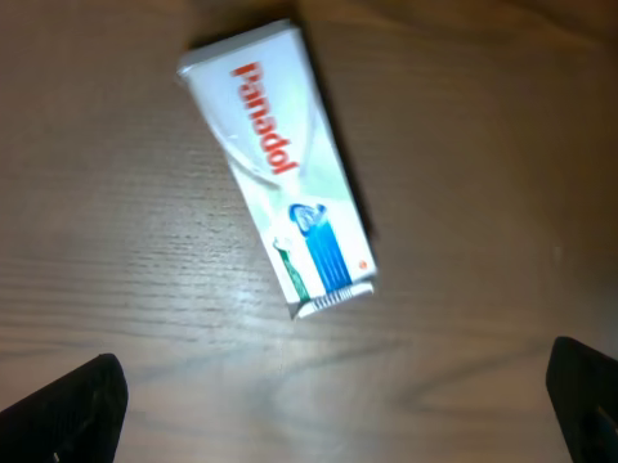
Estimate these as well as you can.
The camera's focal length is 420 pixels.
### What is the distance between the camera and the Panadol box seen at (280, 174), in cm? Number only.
18.9

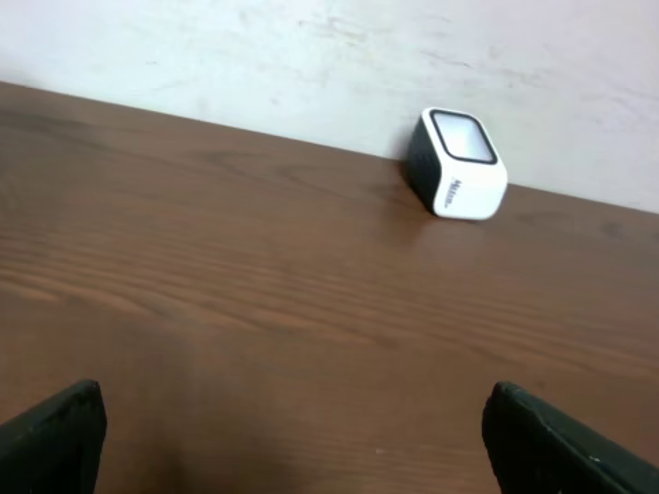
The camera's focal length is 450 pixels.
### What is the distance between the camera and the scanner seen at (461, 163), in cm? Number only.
48.9

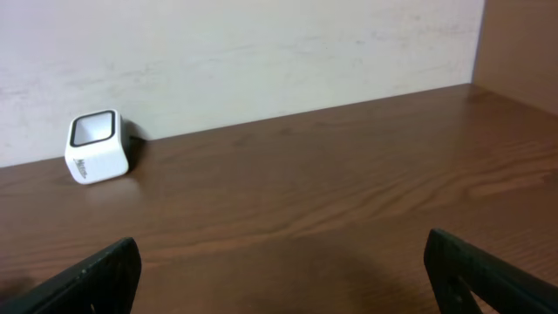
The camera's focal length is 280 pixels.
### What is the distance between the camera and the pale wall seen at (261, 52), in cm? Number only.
53.0

